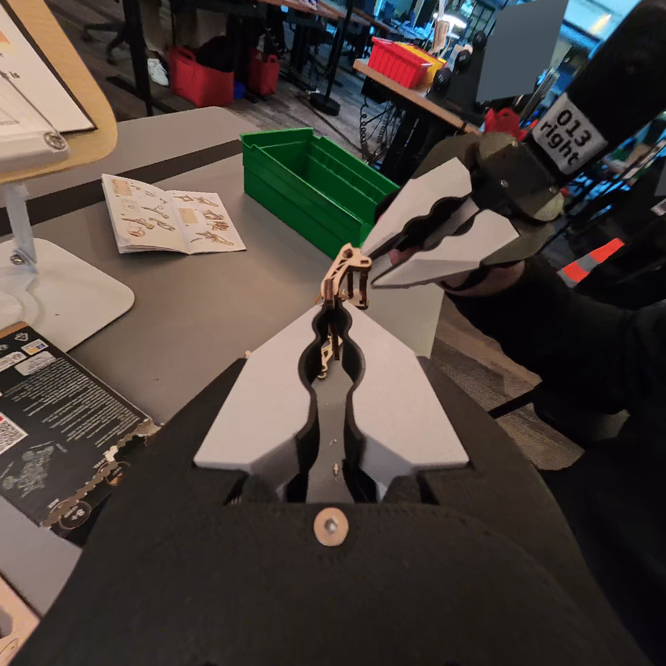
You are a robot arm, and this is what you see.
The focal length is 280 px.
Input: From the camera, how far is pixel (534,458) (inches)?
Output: 51.2in
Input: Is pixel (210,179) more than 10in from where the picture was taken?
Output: Yes
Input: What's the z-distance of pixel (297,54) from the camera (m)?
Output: 3.344m
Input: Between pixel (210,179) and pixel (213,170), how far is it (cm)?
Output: 3.7cm
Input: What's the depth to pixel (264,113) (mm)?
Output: 2648mm
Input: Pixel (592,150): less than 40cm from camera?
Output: Yes
